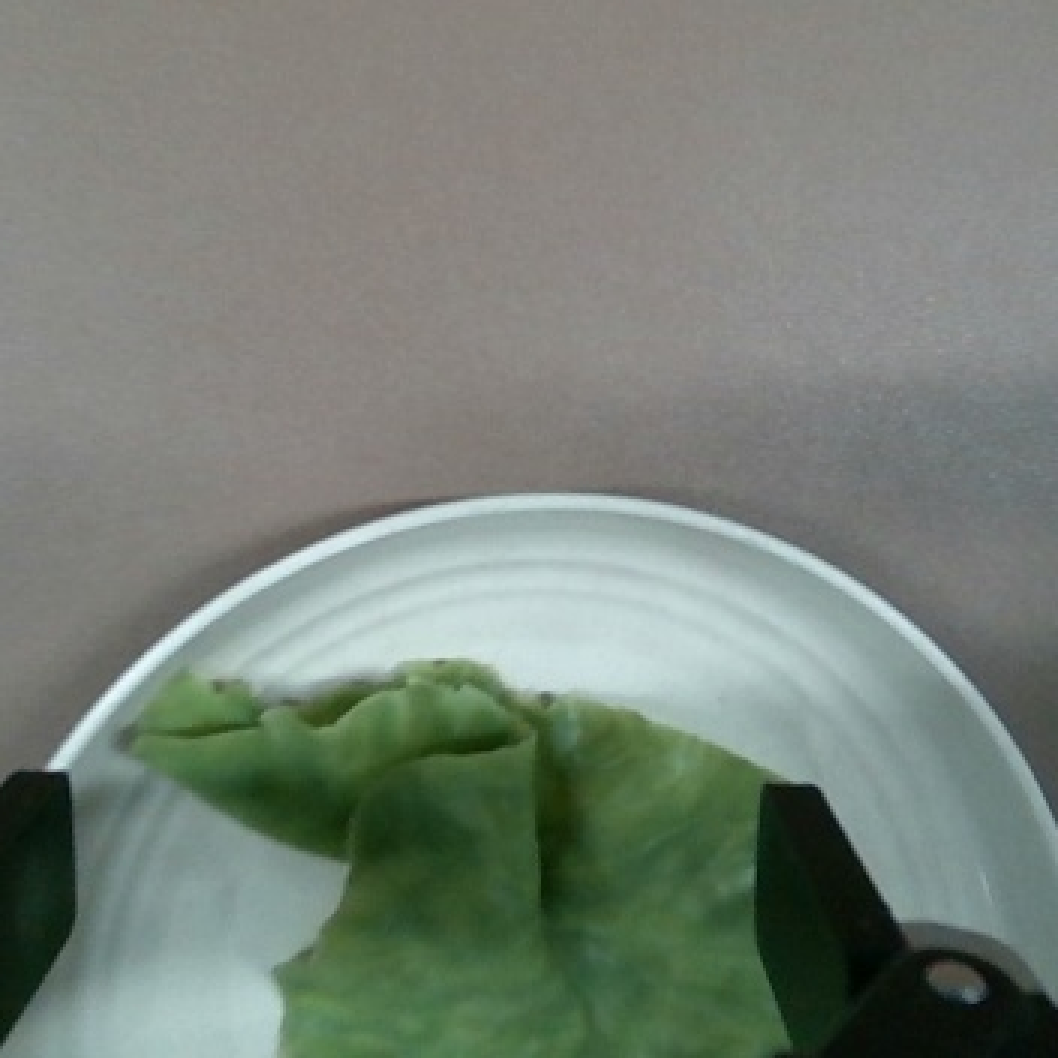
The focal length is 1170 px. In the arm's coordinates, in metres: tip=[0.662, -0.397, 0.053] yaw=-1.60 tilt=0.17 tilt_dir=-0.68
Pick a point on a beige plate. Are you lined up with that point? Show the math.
Beige plate: pixel (572, 566)
Spot straight below the gripper: (408, 768)
Gap right in the picture: about 0.030 m
Gap up in the picture: about 0.034 m
Picture right, in the arm's axes = (cos(yaw), sin(yaw)) = (cos(-1.60), sin(-1.60)) = (-0.029, -1.000)
Picture up, in the arm's axes = (-sin(yaw), cos(yaw)) = (1.000, -0.029)
Move = gap right * picture right + gap up * picture up = 0.030 * (-0.029, -1.000) + 0.034 * (1.000, -0.029) = (0.033, -0.031) m
Target = tip + move = (0.662, -0.397) + (0.033, -0.031) = (0.695, -0.428) m
Distance to move = sqrt(0.033^2 + (-0.031)^2) = 0.045 m
Lined up (within 0.02 m)? 0.045 >= 0.02, so no
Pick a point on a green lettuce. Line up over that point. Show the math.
Green lettuce: pixel (512, 897)
Spot straight below the gripper: (408, 768)
Gap right in the picture: about 0.018 m
Gap up in the picture: about -0.023 m
Picture right, in the arm's axes = (cos(yaw), sin(yaw)) = (cos(-1.60), sin(-1.60)) = (-0.029, -1.000)
Picture up, in the arm's axes = (-sin(yaw), cos(yaw)) = (1.000, -0.029)
Move = gap right * picture right + gap up * picture up = 0.018 * (-0.029, -1.000) + (-0.023) * (1.000, -0.029) = (-0.024, -0.017) m
Target = tip + move = (0.662, -0.397) + (-0.024, -0.017) = (0.638, -0.414) m
Distance to move = sqrt((-0.024)^2 + (-0.017)^2) = 0.029 m
Lined up to begin with (within 0.02 m)? 0.029 >= 0.02, so no
